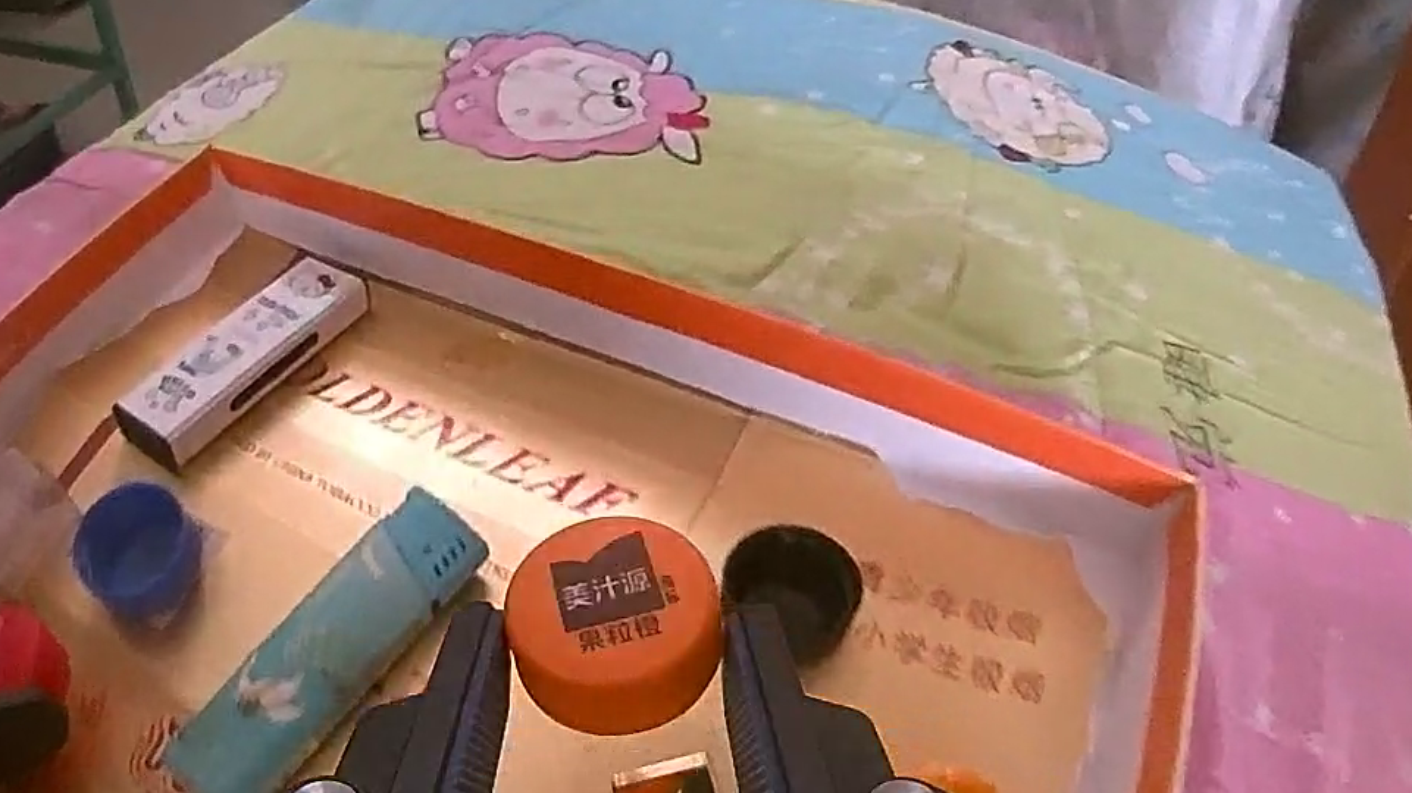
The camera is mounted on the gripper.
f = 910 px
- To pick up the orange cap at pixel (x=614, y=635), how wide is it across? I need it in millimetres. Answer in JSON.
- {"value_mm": 29}
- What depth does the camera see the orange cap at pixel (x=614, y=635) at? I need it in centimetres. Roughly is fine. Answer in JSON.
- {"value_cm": 12}
